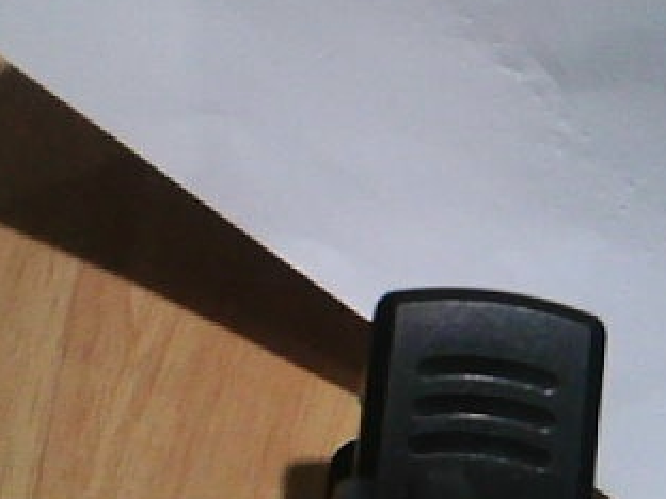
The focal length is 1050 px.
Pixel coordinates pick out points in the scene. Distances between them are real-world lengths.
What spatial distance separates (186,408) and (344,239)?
0.162 ft

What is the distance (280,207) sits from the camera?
227 mm

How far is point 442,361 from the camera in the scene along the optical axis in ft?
0.439

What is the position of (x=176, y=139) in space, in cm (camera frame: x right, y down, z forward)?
(-3.3, -2.3, 22.3)

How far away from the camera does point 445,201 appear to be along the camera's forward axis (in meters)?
0.229

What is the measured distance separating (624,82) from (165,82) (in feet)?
0.317

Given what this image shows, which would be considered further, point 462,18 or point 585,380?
point 462,18

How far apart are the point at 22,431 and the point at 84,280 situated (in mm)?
34

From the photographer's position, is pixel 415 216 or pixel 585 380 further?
pixel 415 216

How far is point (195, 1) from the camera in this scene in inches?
8.55

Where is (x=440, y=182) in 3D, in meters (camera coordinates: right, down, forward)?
(0.024, -0.015, 0.228)

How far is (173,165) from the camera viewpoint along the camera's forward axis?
0.223 meters

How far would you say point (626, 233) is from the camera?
23.0 cm

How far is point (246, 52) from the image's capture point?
220 millimetres

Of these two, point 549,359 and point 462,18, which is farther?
point 462,18

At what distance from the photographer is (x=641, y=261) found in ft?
0.756

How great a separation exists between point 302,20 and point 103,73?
0.042 metres

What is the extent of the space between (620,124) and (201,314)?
9.9cm

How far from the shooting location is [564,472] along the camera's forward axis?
13.3cm

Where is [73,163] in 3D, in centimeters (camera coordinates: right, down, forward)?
(-5.8, -1.9, 23.9)
